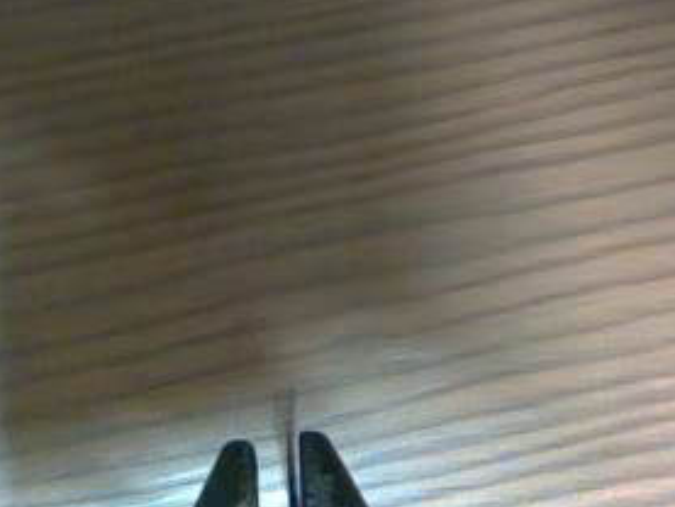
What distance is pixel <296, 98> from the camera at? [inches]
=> Depth: 4.8 in.
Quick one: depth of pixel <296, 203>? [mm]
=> Maybe 122 mm.
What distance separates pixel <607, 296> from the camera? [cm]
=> Close to 13.5 cm.
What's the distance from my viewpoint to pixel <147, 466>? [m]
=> Maybe 0.120 m.
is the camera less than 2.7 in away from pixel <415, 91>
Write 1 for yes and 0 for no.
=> 0
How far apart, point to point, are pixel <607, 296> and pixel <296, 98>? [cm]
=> 6.1 cm
